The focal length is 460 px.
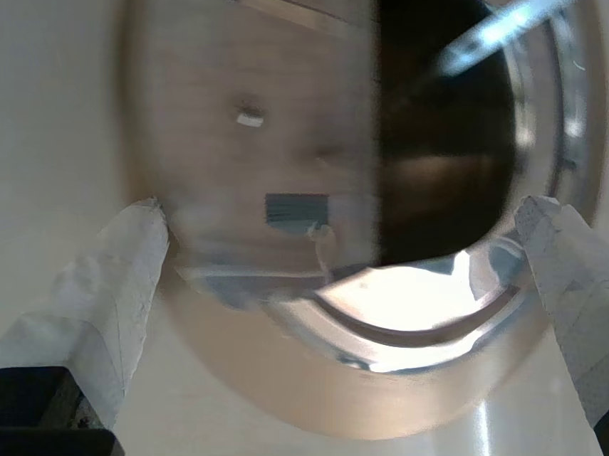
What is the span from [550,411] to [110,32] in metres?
0.340

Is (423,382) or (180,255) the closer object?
(180,255)

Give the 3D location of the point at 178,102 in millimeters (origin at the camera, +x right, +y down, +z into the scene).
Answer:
(-46, -45, 167)

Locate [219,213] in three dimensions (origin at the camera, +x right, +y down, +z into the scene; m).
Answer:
(-0.032, -0.005, 0.177)

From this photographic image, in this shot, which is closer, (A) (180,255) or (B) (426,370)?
(A) (180,255)

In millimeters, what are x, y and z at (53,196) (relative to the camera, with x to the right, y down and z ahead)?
(-82, -10, 151)

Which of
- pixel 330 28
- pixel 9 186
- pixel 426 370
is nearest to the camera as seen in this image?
pixel 9 186

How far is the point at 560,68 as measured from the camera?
274 mm

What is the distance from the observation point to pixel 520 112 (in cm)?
26.4

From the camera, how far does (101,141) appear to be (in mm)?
158

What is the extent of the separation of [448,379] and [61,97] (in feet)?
0.747

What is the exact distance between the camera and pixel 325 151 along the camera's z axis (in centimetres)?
19.2

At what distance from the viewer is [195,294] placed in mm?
178

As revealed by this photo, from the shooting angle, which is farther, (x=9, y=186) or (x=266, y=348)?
(x=266, y=348)

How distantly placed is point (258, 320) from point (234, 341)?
13 mm

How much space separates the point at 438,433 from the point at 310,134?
7.24 inches

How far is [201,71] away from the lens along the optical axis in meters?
0.169

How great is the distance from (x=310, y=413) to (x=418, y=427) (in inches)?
2.83

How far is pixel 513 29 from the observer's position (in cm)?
24.2

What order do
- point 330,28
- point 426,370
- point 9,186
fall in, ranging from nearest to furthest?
1. point 9,186
2. point 330,28
3. point 426,370

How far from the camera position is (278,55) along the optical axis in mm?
179

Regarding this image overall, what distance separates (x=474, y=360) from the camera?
0.263 metres

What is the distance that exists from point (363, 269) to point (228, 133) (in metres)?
0.087
